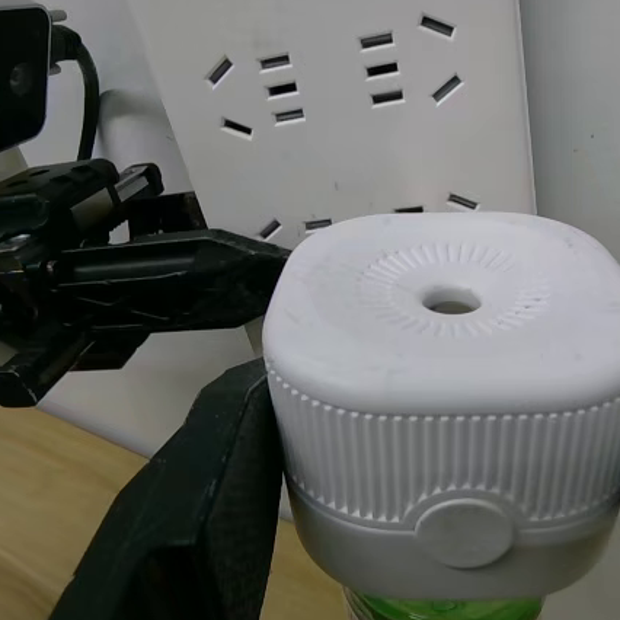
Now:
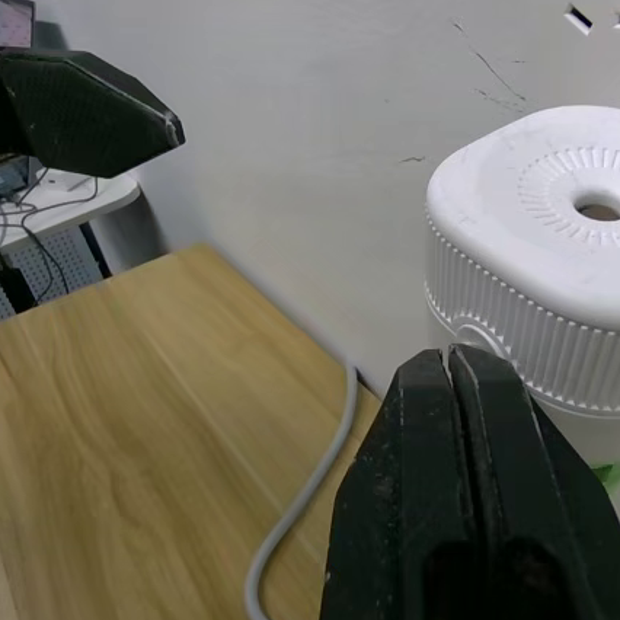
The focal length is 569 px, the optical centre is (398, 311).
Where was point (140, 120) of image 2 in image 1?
moved
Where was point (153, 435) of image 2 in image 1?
out of view
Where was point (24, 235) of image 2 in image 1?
out of view
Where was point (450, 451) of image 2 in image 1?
on the gripper
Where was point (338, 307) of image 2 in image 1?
[150, 410]
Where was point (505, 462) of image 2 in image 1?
on the gripper
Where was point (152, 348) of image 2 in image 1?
out of view
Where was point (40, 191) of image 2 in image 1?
out of view
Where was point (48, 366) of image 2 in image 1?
out of view
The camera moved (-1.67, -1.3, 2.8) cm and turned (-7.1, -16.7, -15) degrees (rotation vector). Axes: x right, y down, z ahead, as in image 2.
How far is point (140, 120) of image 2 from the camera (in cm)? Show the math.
In image 1: it moved, so can't triangulate
Estimated depth ≈ 12.1 cm
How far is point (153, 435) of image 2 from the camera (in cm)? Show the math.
In image 1: out of view, so can't triangulate
Estimated depth ≈ 40.2 cm
